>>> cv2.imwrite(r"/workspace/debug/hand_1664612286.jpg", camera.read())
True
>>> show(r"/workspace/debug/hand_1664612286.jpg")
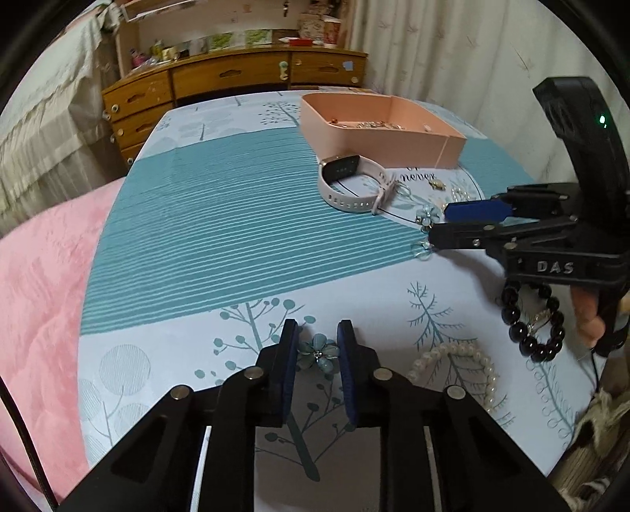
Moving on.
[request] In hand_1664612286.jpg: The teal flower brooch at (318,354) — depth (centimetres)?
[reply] 12.3 centimetres
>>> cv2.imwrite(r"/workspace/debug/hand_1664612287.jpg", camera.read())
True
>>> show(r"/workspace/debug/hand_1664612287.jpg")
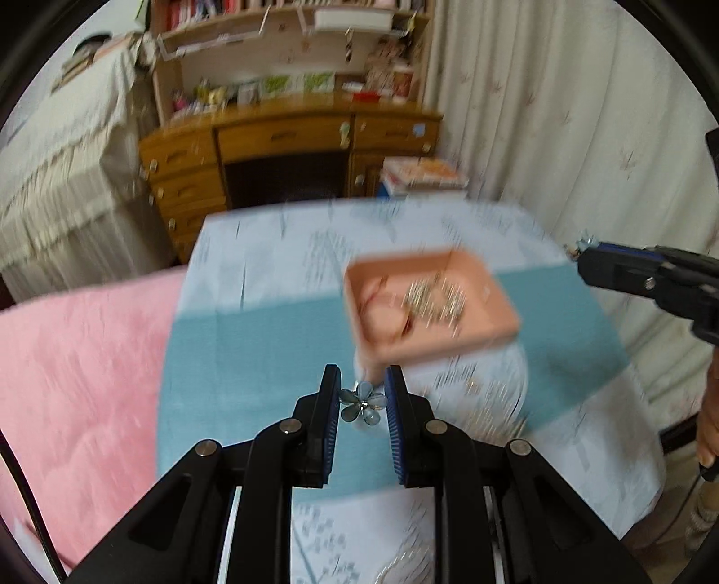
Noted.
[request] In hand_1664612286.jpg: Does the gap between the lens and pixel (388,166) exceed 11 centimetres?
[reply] Yep
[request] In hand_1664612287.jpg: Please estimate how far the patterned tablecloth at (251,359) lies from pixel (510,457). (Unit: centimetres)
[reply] 26.7 centimetres
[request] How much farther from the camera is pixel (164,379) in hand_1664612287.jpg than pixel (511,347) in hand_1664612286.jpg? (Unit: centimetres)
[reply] 12.4 centimetres
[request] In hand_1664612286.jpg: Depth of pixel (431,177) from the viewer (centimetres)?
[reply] 23.6 centimetres
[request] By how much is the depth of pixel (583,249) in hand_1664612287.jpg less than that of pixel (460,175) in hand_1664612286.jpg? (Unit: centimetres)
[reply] 14.7 centimetres
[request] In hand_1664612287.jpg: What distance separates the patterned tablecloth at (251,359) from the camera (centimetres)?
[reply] 27.7 centimetres
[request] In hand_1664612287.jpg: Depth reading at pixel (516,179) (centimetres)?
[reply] 60.7 centimetres
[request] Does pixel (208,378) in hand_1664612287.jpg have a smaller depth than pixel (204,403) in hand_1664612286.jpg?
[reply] Nope
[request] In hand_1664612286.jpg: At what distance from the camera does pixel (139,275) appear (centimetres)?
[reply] 14.1 centimetres
